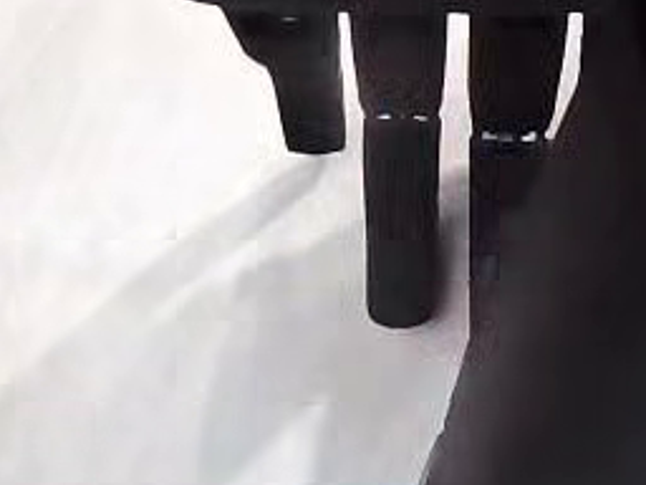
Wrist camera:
Question: Order the spot at pixel (576, 185) and the spot at pixel (223, 375) by distance to the camera: which is closest?
Answer: spot at pixel (576, 185)

Question: Checking: how far is the spot at pixel (185, 294) from my camera right now (centimetres)? Digits only.
Answer: 24.0

Question: Quick one: depth of the spot at pixel (220, 226) (centimetres)? Digits only.
Answer: 23.7

